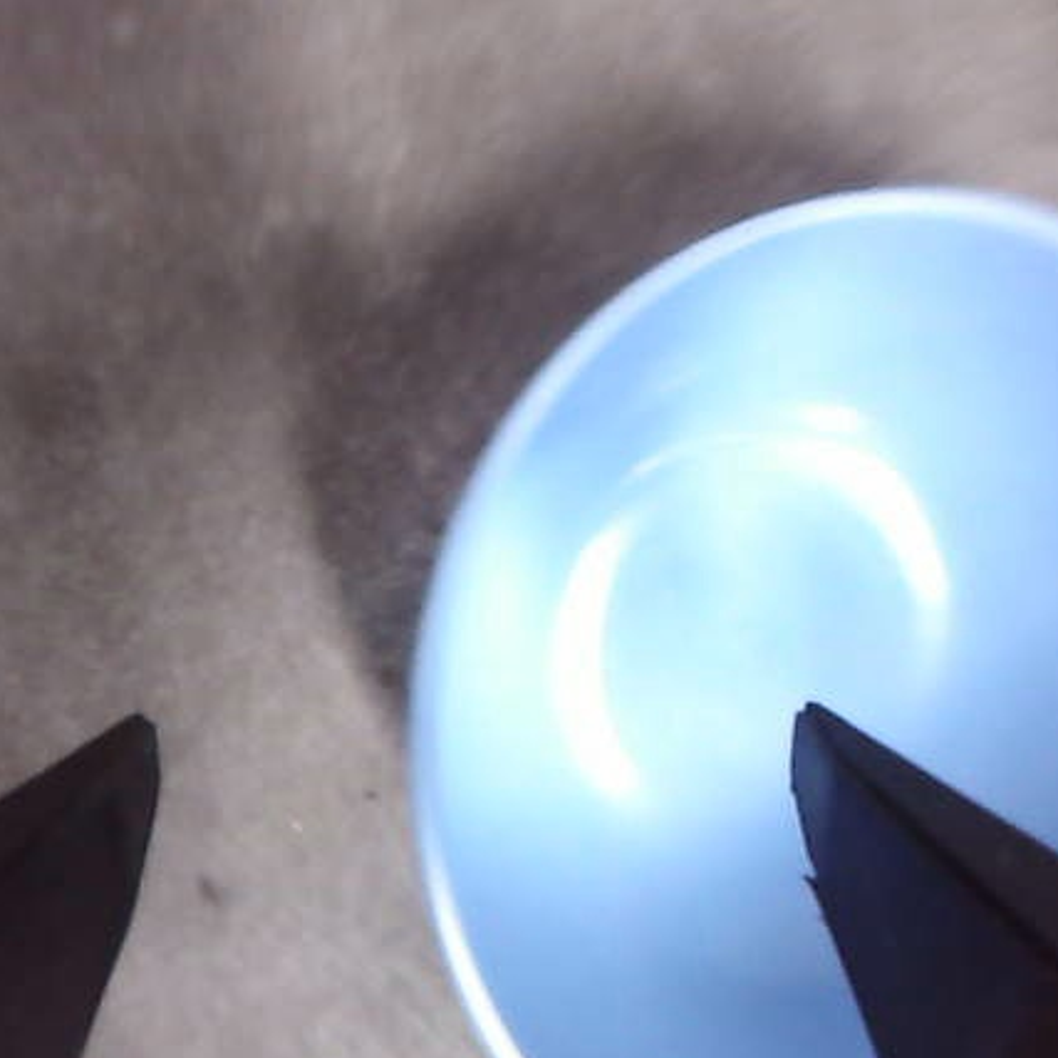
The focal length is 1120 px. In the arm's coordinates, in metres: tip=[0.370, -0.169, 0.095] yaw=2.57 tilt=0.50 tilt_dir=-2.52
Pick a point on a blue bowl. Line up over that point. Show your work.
Blue bowl: pixel (833, 618)
Where the gripper would land: (450, 718)
Error right in the picture ≈ 0.071 m
Error up in the picture ≈ 0.011 m
Picture right, in the arm's axes = (cos(yaw), sin(yaw)) = (cos(2.57), sin(2.57)) = (-0.841, 0.541)
Picture up, in the arm's axes = (-sin(yaw), cos(yaw)) = (-0.541, -0.841)
Move = error right * picture right + error up * picture up = 0.071 * (-0.841, 0.541) + 0.011 * (-0.541, -0.841) = (-0.066, 0.029) m
Goal = tip + move = (0.370, -0.169) + (-0.066, 0.029) = (0.304, -0.140) m
Distance to move = sqrt((-0.066)^2 + 0.029^2) = 0.072 m
Already lined up (within 0.02 m)? 0.072 >= 0.02, so no
